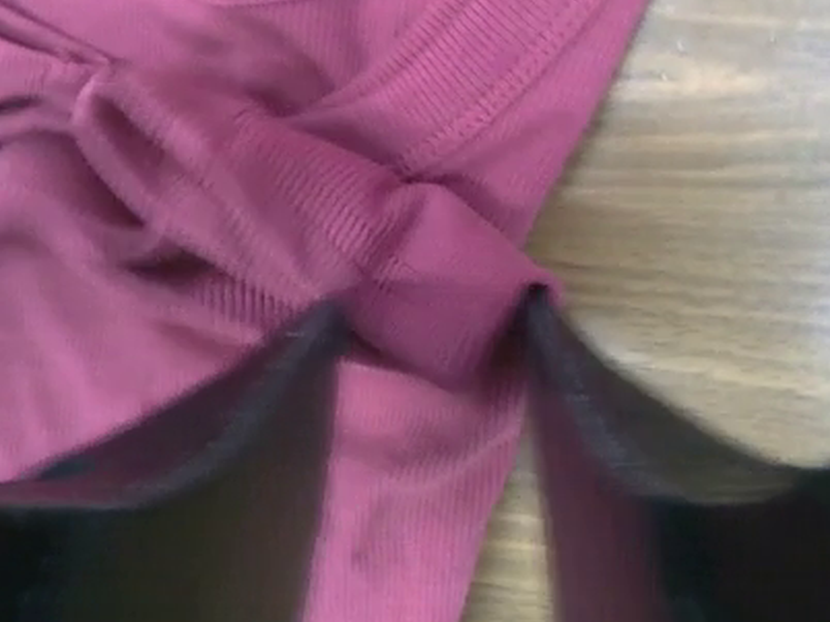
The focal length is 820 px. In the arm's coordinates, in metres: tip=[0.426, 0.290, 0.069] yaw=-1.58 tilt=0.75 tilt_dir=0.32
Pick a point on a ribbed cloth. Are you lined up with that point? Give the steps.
Ribbed cloth: at (221, 21)
Where the gripper would land if lowered straight down: (461, 289)
Offset right in the image ≈ -0.058 m
Offset up in the image ≈ 0.055 m
Image right, in the arm's axes = (cos(yaw), sin(yaw)) = (cos(-1.58), sin(-1.58)) = (-0.009, -1.000)
Image up, in the arm's axes = (-sin(yaw), cos(yaw)) = (1.000, -0.009)
Move = offset right × image right + offset up × image up = -0.058 × (-0.009, -1.000) + 0.055 × (1.000, -0.009) = (0.056, 0.058) m
Target = tip + move = (0.426, 0.290) + (0.056, 0.058) = (0.482, 0.348) m
Distance to move = √(0.056² + 0.058²) = 0.081 m
Lined up (within 0.02 m)? 0.081 ≥ 0.02, so no
